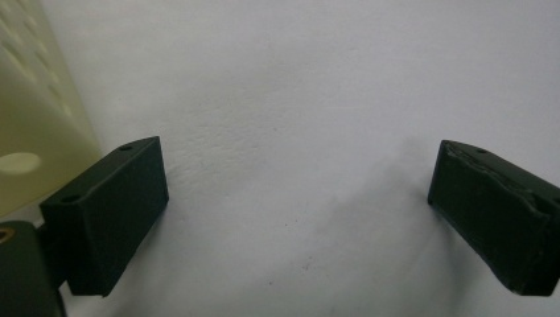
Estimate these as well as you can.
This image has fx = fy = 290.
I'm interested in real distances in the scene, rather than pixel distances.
### Please compute the straight-line distance between point x=36, y=90 and point x=494, y=66.
about 167 mm

### depth from camera for point x=15, y=141
about 73 mm

### Find the distance between point x=167, y=42 and the camera.
about 126 mm

